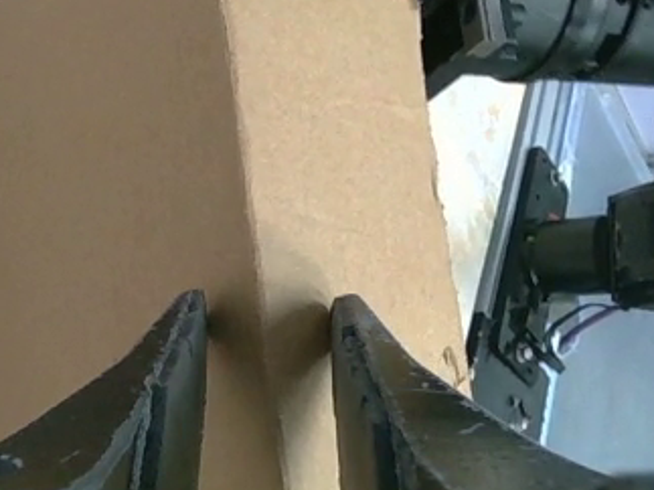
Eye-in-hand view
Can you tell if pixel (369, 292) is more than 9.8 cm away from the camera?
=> Yes
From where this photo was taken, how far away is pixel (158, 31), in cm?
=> Approximately 16.0 cm
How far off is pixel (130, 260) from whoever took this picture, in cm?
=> Approximately 17.2 cm
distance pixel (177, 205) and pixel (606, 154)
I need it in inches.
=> Approximately 30.0 in
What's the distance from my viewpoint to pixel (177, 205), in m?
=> Approximately 0.159 m
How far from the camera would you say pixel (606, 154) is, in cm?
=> Approximately 84.4 cm
